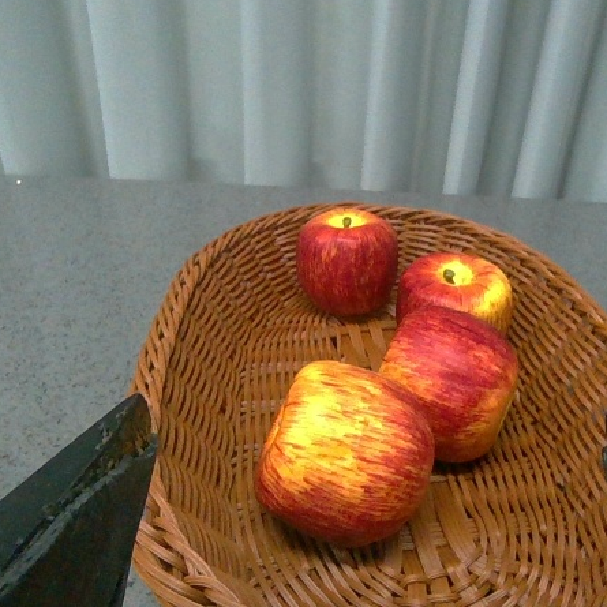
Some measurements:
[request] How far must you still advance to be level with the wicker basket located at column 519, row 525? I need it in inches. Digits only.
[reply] 3.0
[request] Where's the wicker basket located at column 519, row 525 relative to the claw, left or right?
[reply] right
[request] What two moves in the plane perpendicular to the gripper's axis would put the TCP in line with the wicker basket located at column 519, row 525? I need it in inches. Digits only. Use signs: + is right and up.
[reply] (3.1, -5.5)
